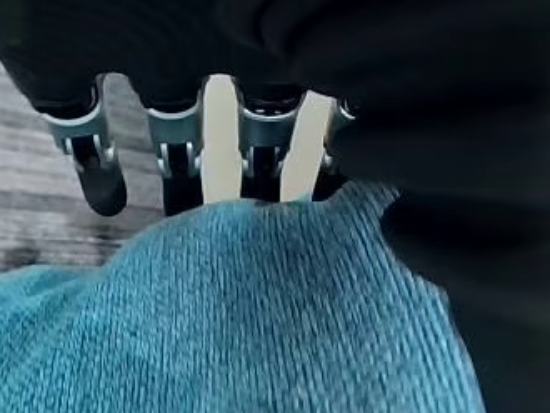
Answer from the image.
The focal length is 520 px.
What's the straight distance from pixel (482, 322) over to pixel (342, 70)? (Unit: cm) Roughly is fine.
Approx. 3 cm.

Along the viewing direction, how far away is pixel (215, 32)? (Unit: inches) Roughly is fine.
Approx. 4 in.

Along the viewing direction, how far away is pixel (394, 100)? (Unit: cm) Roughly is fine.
Approx. 6 cm.

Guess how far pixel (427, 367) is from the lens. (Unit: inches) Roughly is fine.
Approx. 3 in.

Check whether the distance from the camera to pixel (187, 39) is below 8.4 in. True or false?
True.

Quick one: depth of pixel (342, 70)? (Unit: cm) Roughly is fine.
Approx. 7 cm.

